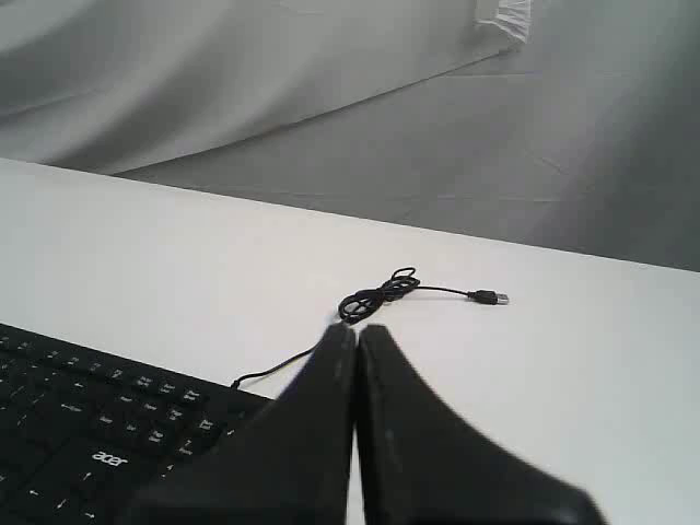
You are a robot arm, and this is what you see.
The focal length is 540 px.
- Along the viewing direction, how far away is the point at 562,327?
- 0.530 m.
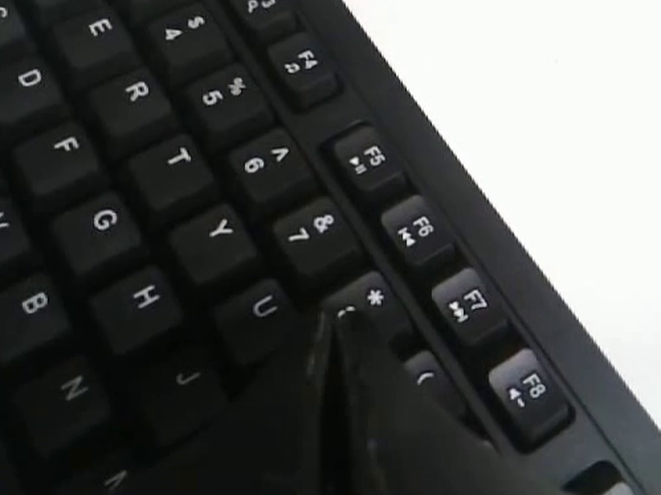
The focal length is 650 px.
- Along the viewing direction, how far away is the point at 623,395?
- 0.131 m.
